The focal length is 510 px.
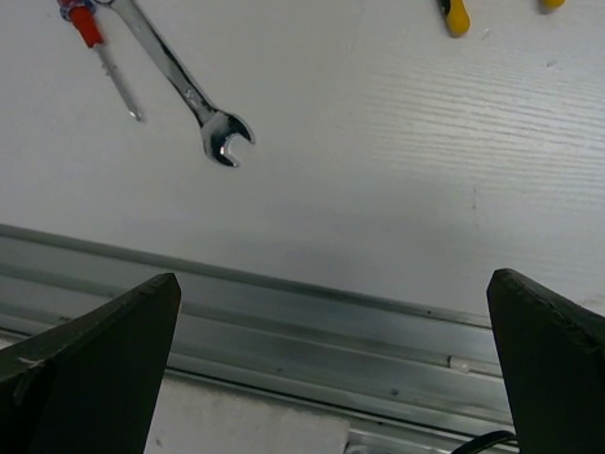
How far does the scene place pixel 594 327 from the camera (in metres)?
0.093

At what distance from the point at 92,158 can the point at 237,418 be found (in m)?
0.191

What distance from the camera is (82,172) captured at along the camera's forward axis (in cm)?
33.8

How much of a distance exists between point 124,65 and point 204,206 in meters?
0.103

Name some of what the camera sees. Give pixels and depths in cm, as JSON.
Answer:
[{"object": "aluminium rail", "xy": [238, 324], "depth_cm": 32.9}]

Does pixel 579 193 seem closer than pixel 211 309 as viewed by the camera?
Yes

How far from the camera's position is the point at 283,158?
30.5cm

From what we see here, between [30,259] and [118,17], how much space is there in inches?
6.85

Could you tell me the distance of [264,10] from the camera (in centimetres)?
29.6

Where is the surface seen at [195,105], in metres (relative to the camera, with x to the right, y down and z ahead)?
(-0.065, -0.074, 0.312)

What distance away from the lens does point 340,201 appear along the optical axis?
300 mm

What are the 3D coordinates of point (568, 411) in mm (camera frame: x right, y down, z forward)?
(51, 36, 95)

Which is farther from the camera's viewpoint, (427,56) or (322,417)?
(322,417)

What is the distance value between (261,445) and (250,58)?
9.36 inches

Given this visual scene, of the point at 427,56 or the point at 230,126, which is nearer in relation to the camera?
the point at 427,56

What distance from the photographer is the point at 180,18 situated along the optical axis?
0.309 metres

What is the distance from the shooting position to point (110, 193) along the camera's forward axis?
335mm

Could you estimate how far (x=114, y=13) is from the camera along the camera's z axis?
32.0 centimetres
